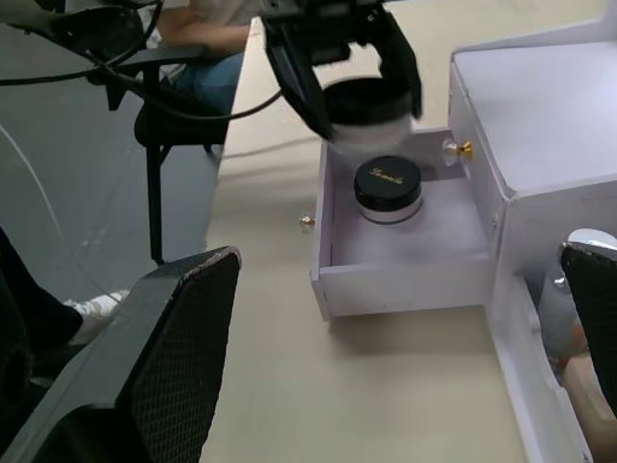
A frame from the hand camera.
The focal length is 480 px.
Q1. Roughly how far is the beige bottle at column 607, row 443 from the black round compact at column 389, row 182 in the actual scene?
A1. Roughly 218 mm.

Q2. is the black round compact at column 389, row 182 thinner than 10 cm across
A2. Yes.

